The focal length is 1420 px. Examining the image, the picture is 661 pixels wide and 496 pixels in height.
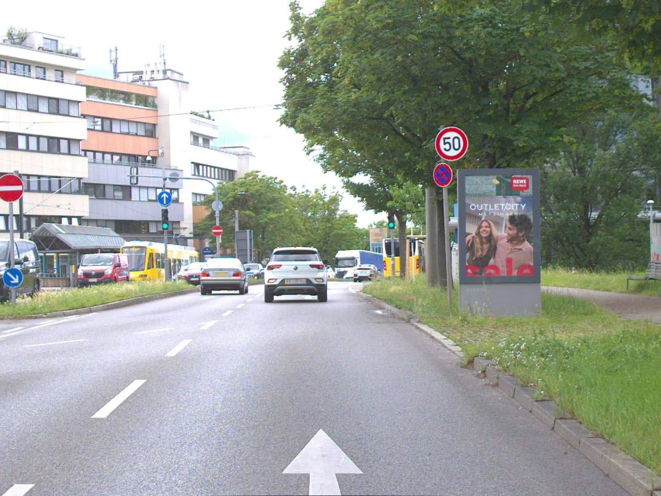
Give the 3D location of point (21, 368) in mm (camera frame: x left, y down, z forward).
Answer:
(3497, 1359, 16006)

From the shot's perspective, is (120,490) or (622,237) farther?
(622,237)

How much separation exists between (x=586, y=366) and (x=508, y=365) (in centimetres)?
147

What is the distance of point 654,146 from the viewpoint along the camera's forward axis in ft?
231

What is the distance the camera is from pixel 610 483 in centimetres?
841

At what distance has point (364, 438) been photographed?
10.3 meters

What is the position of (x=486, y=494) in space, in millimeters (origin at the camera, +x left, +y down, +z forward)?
(-903, 1420, 8223)

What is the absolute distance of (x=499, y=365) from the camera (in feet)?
47.4

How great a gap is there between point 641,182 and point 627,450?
64.1 meters

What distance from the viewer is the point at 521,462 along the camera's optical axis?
30.4 feet

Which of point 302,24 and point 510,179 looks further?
point 302,24

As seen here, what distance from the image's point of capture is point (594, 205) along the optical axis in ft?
232

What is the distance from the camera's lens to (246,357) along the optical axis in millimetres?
17265

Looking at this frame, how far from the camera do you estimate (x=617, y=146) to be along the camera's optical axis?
72142mm

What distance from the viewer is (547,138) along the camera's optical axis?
85.1 feet

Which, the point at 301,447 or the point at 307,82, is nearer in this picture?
the point at 301,447

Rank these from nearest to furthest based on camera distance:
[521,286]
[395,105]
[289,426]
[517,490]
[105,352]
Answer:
[517,490], [289,426], [105,352], [521,286], [395,105]

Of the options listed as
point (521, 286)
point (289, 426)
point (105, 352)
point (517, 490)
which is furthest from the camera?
point (521, 286)

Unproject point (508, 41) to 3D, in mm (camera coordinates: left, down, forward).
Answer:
(-3390, -3895, 26924)

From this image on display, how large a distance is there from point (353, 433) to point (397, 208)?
42.1 m

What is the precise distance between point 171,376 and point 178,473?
6.29 meters

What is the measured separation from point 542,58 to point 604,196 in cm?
4660

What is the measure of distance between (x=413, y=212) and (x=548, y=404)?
4089cm
